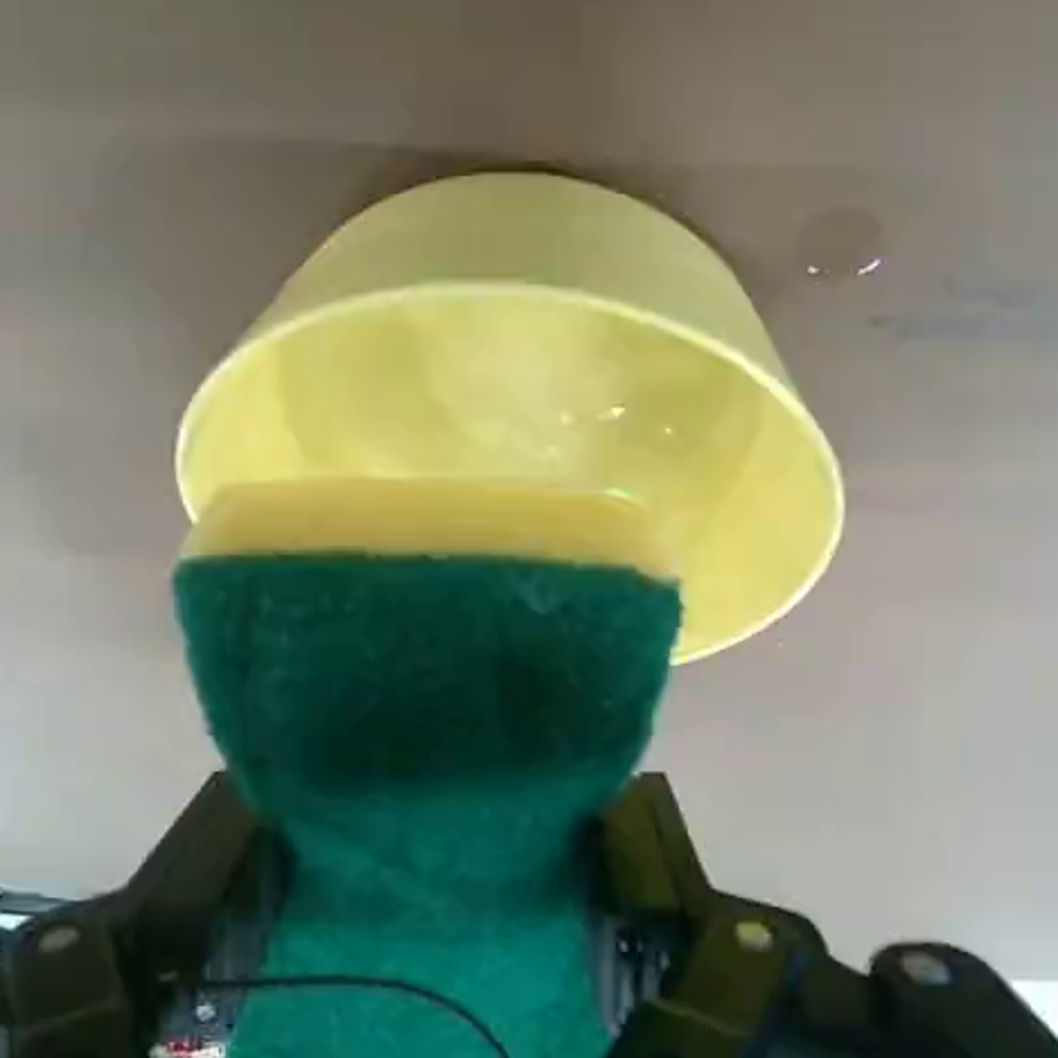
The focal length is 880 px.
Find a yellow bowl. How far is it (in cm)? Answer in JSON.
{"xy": [513, 384], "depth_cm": 18.6}
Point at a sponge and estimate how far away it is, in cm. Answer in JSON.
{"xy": [427, 725], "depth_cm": 10.9}
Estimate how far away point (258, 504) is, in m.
0.107
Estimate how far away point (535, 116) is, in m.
0.140
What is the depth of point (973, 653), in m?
0.272
